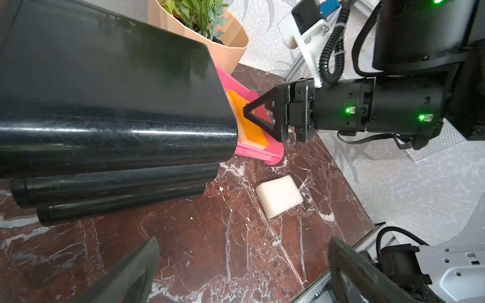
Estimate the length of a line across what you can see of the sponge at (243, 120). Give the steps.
True size ≈ 12.5 cm
Opposite edges: (228, 90), (258, 148)
Apparent size = √((258 - 228)² + (148 - 90)²) = 65 px
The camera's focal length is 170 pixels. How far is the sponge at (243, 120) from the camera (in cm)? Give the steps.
Distance = focal length × true size / apparent size = 170 × 12.5 / 65 = 32.7 cm
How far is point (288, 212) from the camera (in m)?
0.412
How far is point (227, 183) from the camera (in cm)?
37.0
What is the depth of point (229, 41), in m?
0.431
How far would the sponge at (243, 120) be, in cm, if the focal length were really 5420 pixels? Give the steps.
Distance = focal length × true size / apparent size = 5420 × 12.5 / 65 = 1042.3 cm
